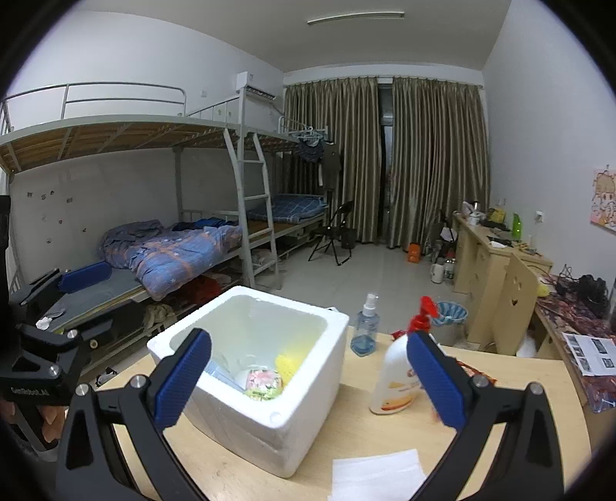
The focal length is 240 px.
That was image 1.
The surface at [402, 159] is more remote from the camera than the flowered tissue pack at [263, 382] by 8.8 feet.
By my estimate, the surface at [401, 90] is 8.4 feet from the camera.
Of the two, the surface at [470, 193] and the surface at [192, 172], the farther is the surface at [470, 193].
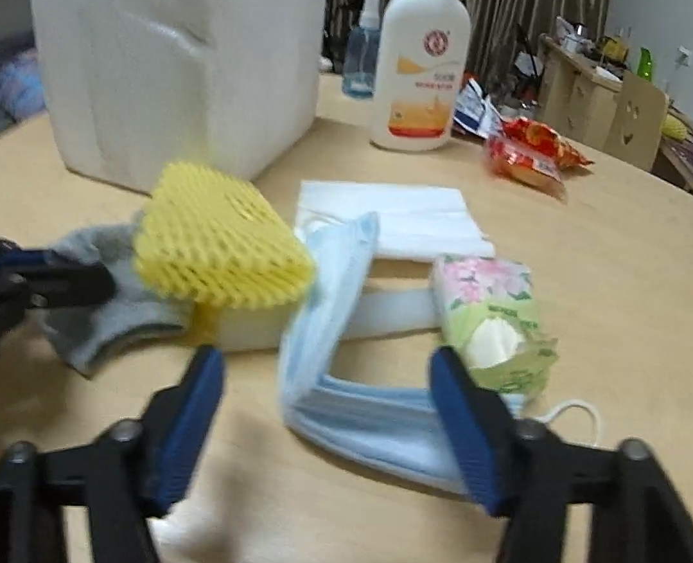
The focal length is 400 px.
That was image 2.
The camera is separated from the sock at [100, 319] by 0.5 feet.
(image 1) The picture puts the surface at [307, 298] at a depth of 6.8 feet.
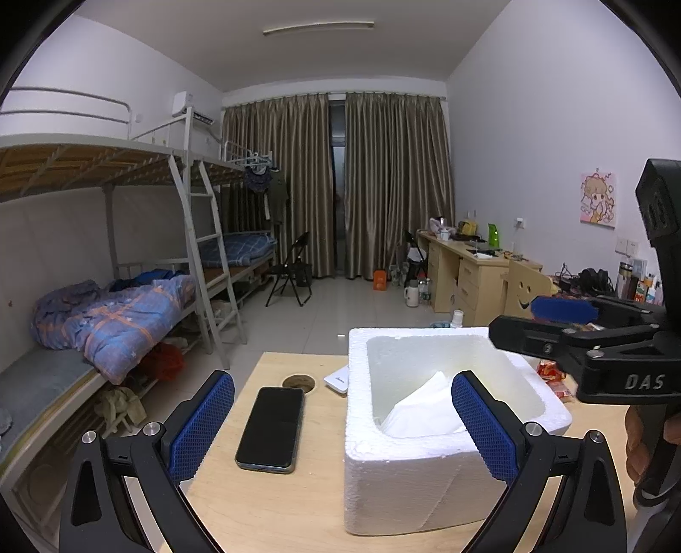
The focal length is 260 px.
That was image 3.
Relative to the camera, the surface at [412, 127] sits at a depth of 10.1 feet.
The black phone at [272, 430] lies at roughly 1.0 feet from the camera.
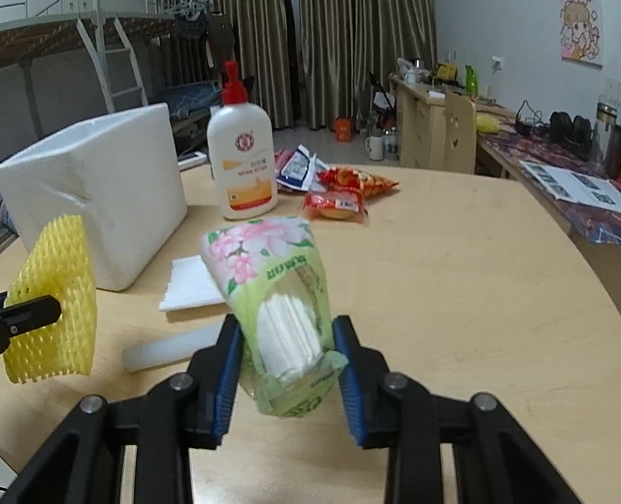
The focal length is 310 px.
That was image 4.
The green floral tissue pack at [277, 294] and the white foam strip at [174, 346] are 0.5 feet apart.
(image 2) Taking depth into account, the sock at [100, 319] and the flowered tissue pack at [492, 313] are 0.6 feet apart.
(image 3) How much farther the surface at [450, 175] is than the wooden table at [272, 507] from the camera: 9.8 feet.
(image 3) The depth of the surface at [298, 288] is 10.6 feet.
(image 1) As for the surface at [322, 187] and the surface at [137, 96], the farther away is the surface at [322, 187].
